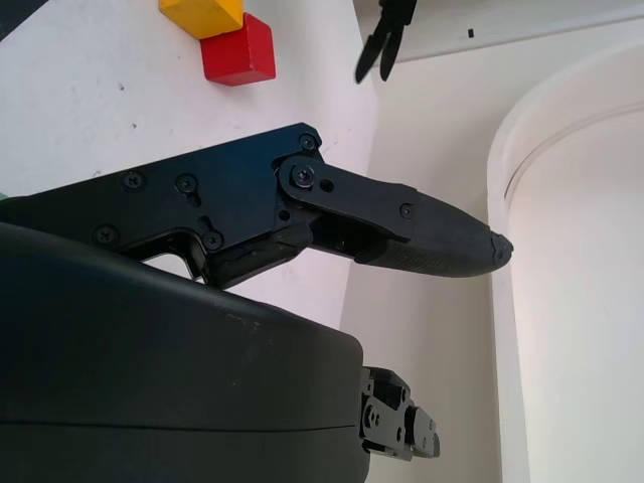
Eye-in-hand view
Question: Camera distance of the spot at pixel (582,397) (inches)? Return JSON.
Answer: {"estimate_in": 27.9}

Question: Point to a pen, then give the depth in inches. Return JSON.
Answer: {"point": null, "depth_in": null}

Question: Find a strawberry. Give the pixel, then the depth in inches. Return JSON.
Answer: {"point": null, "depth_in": null}

